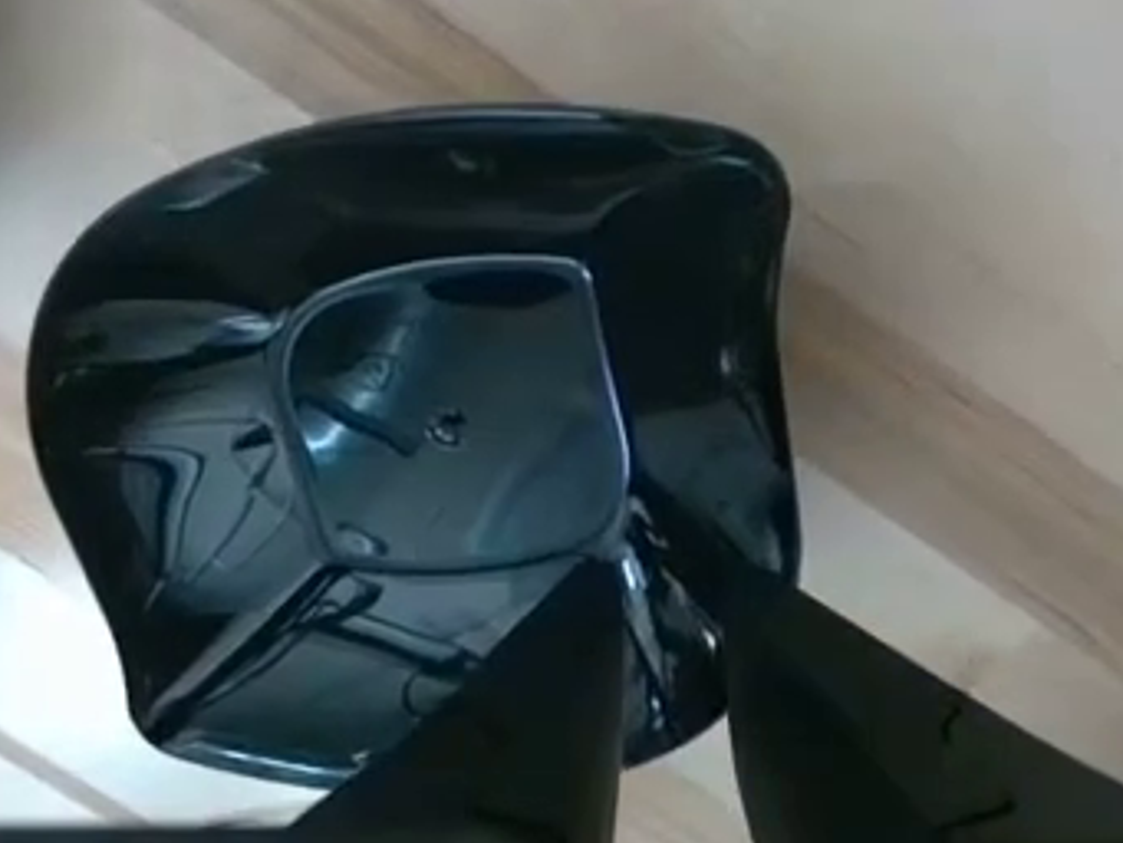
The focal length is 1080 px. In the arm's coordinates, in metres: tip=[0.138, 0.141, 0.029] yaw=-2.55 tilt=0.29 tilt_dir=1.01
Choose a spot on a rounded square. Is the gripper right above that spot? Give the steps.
Rounded square: pixel (423, 419)
Where the gripper would land: (685, 571)
Offset right in the image ≈ -0.028 m
Offset up in the image ≈ 0.015 m
Image right, in the arm's axes = (cos(yaw), sin(yaw)) = (cos(-2.55), sin(-2.55)) = (-0.830, -0.558)
Image up, in the arm's axes = (-sin(yaw), cos(yaw)) = (0.558, -0.830)
Move = offset right × image right + offset up × image up = -0.028 × (-0.830, -0.558) + 0.015 × (0.558, -0.830) = (0.032, 0.003) m
Target = tip + move = (0.138, 0.141) + (0.032, 0.003) = (0.170, 0.144) m
Length of the move = √(0.032² + 0.003²) = 0.032 m
Lined up (within 0.02 m)? 0.032 ≥ 0.02, so no
